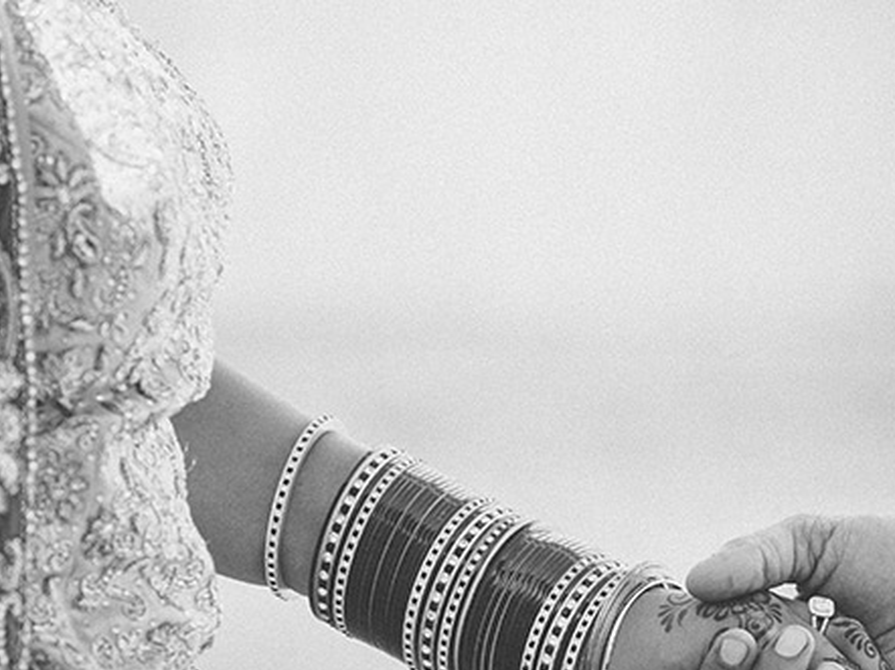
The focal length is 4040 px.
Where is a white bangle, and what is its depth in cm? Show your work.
Position in the image: (286, 492)
Edge pixels: (266, 585), (314, 417)
Apparent size = sqrt((314 - 266)**2 + (585 - 417)**2) = 175 px
Actual size ~ 6.3 cm
Distance = focal length * actual size / apparent size = 4040 * 6.3 / 175 = 145.4 cm
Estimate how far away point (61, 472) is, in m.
1.216
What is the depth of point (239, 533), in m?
1.472
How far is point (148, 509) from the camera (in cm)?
124.9
